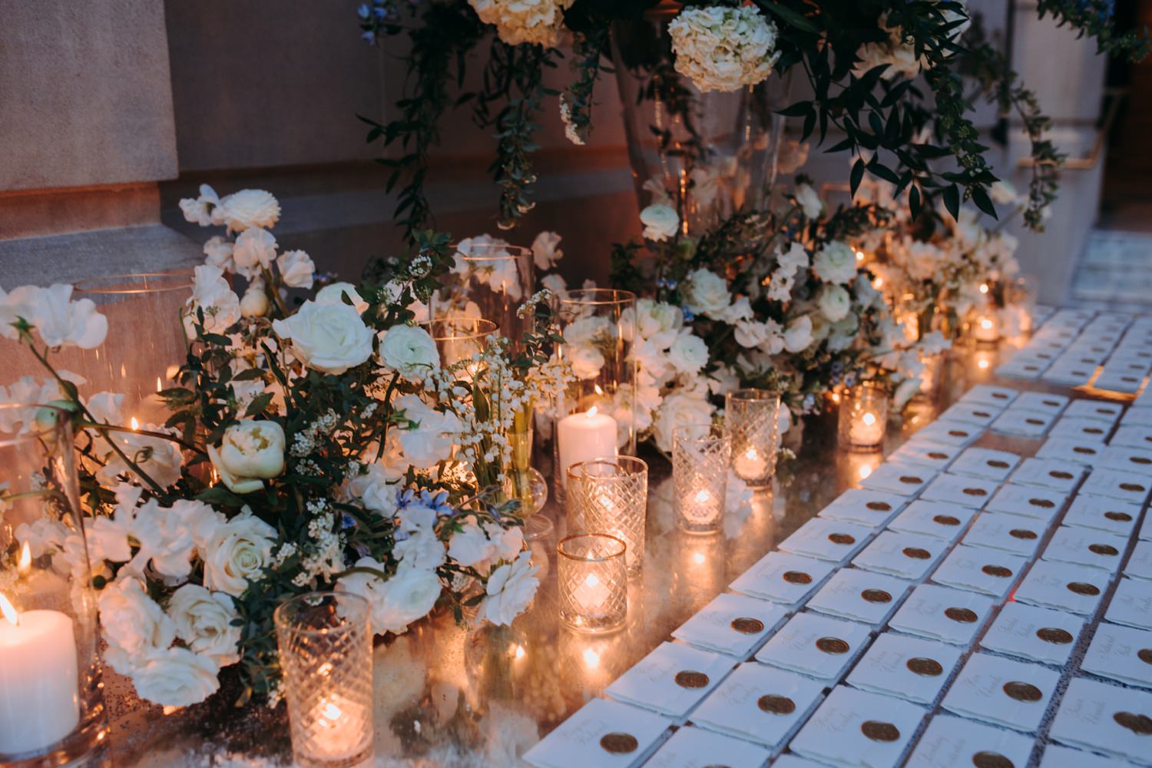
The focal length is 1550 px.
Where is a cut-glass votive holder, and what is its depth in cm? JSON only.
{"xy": [610, 502], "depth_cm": 157.2}
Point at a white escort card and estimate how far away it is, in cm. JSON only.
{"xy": [759, 703], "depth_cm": 135.3}
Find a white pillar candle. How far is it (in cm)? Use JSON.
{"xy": [584, 438], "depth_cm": 171.8}
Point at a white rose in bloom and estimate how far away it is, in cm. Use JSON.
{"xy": [327, 336], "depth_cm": 137.1}
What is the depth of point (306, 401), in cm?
141.3
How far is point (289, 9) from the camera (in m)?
1.96
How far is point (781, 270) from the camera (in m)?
1.99
